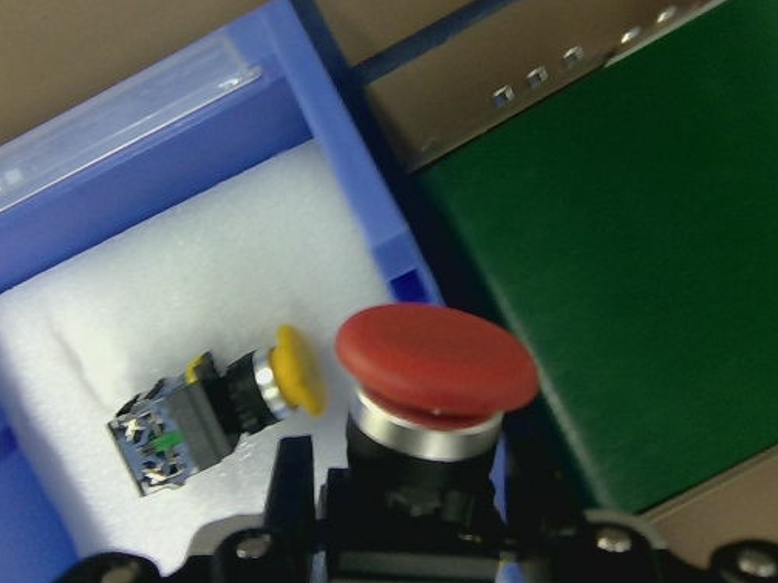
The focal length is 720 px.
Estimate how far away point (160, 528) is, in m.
0.313
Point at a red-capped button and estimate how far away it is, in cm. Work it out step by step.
Pixel: (421, 357)
Endpoints: (335, 344), (537, 377)
Span in pixels = sqrt((537 - 335)^2 + (377 - 344)^2) = 205 px
Real span ≈ 4.1 cm
Distance = focal length * real span / span in pixels = 720 * 4.1 / 205 = 14.4 cm
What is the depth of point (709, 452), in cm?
26.6
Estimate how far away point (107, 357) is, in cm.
31.2
